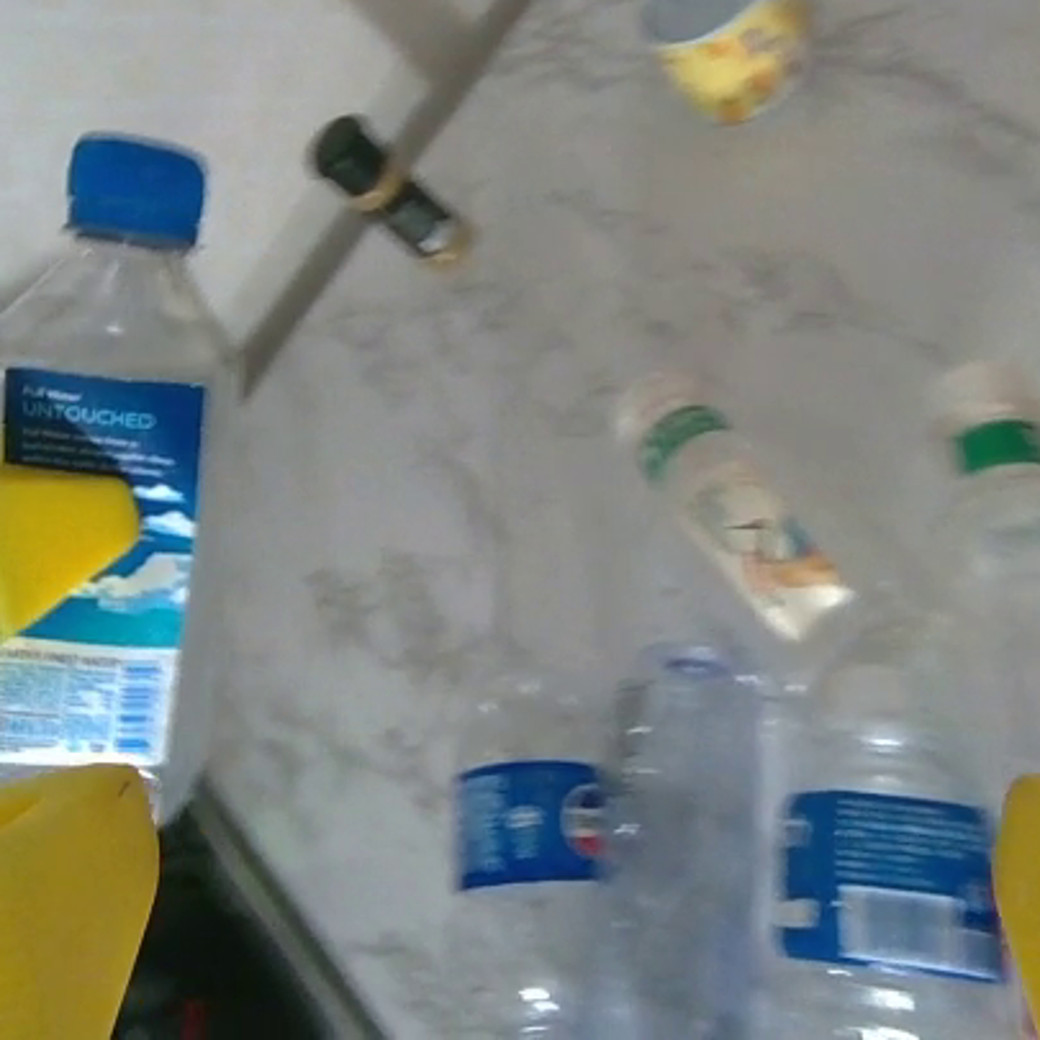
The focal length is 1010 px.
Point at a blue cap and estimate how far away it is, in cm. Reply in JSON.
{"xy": [134, 191], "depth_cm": 22.9}
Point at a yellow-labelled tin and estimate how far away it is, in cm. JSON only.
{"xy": [720, 14], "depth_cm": 49.5}
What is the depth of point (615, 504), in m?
0.468
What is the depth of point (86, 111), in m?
0.613
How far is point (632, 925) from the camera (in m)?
0.372
